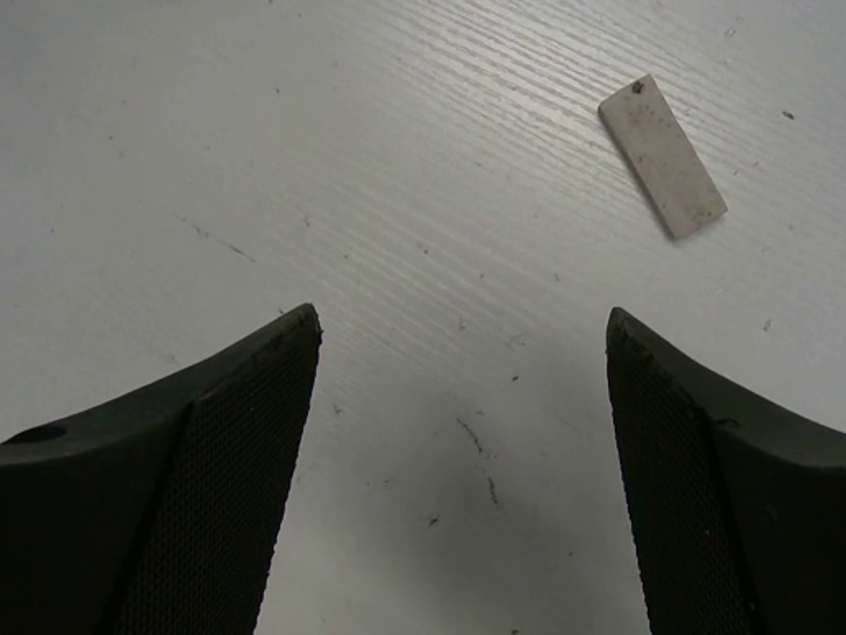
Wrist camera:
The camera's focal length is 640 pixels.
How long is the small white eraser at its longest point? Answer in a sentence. From one end to the other, the small white eraser is roughly 54 mm.
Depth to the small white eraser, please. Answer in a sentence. Seen from the camera, the small white eraser lies at a depth of 218 mm.
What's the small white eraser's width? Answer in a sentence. A gripper closing on the small white eraser needs an opening of about 20 mm.
